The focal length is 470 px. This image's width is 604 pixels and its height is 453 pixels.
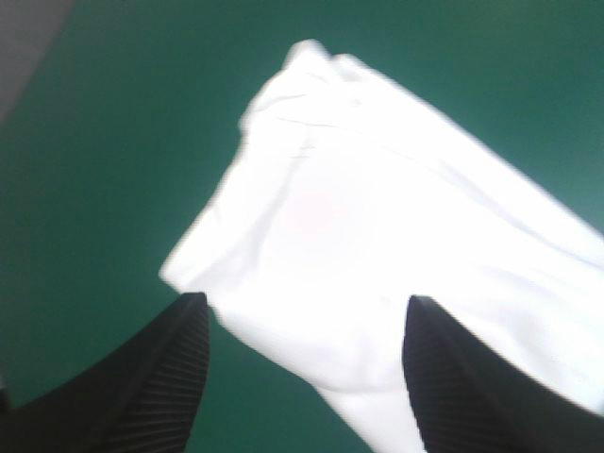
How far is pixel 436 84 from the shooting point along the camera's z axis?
0.980 feet

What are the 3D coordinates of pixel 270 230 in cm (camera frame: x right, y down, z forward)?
(-2.2, 1.9, 34.3)

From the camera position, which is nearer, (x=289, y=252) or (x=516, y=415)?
(x=516, y=415)

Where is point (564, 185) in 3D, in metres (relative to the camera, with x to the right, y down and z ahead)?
(0.140, -0.010, 0.249)

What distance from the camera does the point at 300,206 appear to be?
13.17 inches

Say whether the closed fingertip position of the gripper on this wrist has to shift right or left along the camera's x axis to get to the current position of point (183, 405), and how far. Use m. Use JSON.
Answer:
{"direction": "left", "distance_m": 0.027}

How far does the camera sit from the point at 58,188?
0.518 m

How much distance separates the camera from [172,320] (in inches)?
3.96

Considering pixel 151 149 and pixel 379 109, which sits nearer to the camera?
pixel 379 109

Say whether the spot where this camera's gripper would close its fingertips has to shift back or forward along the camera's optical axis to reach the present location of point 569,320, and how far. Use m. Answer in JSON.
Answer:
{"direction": "forward", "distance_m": 0.115}

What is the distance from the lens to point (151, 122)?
1.483 ft

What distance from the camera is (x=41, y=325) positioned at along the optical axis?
47.8 centimetres

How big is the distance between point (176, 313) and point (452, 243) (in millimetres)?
201

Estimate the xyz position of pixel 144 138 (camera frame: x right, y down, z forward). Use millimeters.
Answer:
(-151, -64, 452)

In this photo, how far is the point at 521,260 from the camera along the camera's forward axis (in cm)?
25.2

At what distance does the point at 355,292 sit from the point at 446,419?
20.8 centimetres

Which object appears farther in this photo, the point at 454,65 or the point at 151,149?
the point at 151,149

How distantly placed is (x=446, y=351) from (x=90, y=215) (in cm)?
45.3

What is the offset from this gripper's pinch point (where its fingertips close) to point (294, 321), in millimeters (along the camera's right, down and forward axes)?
(-5, 47, 193)

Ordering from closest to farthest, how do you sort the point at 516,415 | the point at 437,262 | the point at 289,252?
the point at 516,415
the point at 437,262
the point at 289,252

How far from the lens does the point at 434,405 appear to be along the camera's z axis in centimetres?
9.9

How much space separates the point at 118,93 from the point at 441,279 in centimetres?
38.5

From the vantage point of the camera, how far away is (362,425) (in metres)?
0.280

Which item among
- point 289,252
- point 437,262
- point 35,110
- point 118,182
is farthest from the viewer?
point 35,110

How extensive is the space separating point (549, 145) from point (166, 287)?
0.994 feet

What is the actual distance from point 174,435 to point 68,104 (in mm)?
532

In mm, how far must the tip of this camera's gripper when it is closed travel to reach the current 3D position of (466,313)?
168
